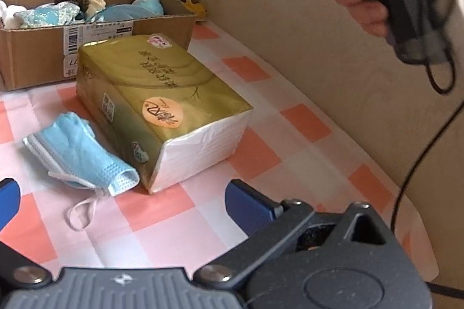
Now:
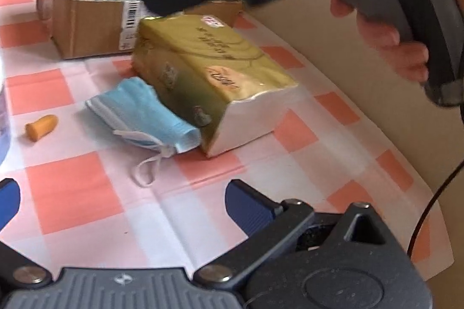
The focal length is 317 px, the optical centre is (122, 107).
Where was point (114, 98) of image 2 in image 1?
[48, 137]
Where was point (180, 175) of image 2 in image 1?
[119, 215]
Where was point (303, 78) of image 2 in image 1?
[267, 92]
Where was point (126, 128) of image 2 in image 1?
[59, 169]
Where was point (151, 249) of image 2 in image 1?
hidden
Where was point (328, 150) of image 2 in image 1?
[292, 172]
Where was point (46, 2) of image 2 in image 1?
out of view
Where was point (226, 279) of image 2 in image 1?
on the gripper
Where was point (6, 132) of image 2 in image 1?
out of view
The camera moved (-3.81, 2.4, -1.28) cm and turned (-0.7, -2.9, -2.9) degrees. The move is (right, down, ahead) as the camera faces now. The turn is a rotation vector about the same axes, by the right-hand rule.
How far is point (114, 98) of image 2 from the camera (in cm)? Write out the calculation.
In image 1: (48, 137)
Lens distortion: small
With the camera's turn undone = (48, 137) rotated by (0.7, 2.9, 2.9) degrees = (63, 129)
Shift in x = 63 - 114 = -51 px
Pixels from centre = 63 - 122 = -59 px
Depth = (focal length * move right - pixels from centre * move ahead) / shift = (317 * (-3.81) - (-59) * (-1.28)) / (-51) = (-1207.77 - 75.52) / (-51) = -1283.29 / (-51) = 25.2 cm
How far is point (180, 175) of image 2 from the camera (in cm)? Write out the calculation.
In image 1: (119, 215)
Lens distortion: too large to triangulate
Depth: about 22.9 cm
